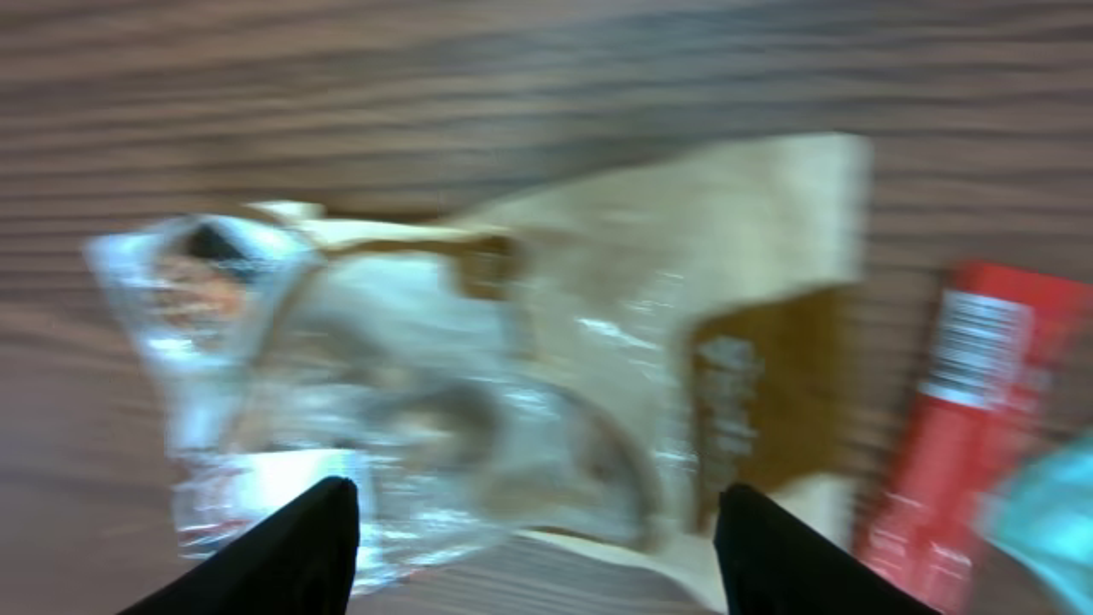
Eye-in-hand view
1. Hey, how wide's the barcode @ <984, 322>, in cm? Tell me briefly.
The real-world width of the barcode @ <984, 322> is close to 2.5 centimeters.
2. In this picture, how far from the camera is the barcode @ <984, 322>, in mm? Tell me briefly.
In this image, the depth of the barcode @ <984, 322> is roughly 168 millimeters.
